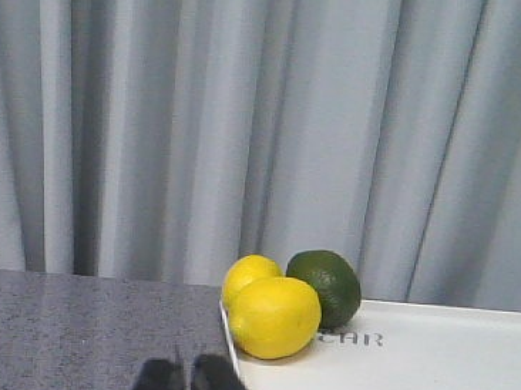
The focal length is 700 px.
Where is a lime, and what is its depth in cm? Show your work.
Pixel: (323, 271)
Opposite edges: (306, 251), (349, 318)
Span in the image = √((349 - 306)² + (318 - 251)²) = 80 px
Physical span ≈ 7.3 cm
Distance = focal length · physical span / span in the image = 700 · 7.3 / 80 = 63.9 cm
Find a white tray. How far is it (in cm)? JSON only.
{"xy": [419, 382], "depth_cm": 54.7}
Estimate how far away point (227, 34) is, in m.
0.68
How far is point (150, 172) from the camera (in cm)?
74.6
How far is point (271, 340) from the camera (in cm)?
53.8
